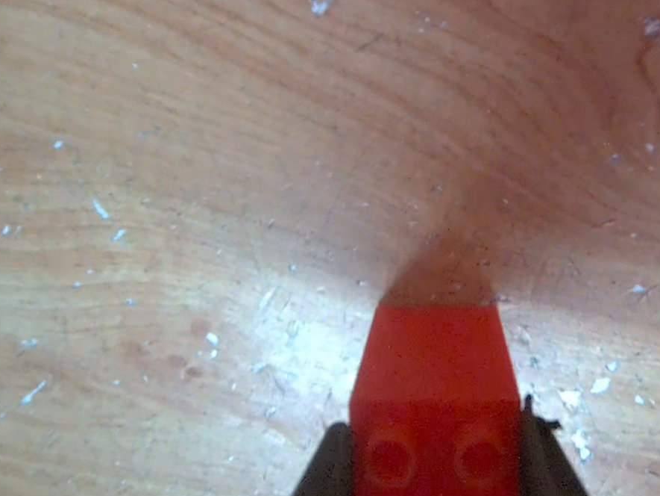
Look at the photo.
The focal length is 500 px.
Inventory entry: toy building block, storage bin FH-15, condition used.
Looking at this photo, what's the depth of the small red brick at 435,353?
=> The range from the camera to the small red brick at 435,353 is 10.7cm.
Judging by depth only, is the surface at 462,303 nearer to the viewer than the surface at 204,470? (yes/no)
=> yes
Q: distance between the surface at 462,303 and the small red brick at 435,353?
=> The segment joining the surface at 462,303 and the small red brick at 435,353 has a length of 2.6cm.
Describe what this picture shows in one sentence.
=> A red toy brick is held between the dark fingers of a gripper above a worn, speckled wooden surface.
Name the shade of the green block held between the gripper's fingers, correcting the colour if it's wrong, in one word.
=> Red
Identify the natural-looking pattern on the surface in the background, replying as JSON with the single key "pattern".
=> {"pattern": "wood grain"}
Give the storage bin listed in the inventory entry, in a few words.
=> Bin FH-15
